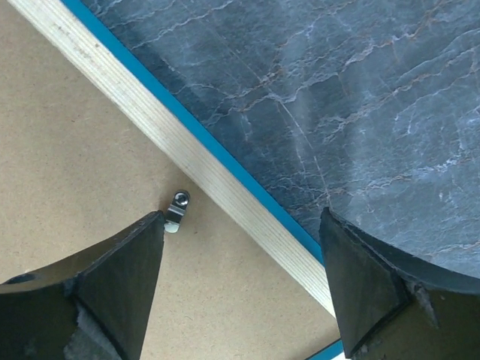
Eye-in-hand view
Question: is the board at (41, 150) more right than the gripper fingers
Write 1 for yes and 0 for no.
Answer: 0

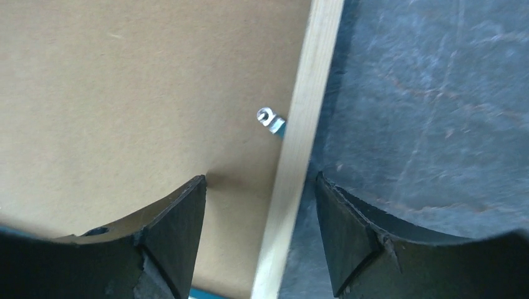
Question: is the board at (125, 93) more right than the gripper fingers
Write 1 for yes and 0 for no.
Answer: 0

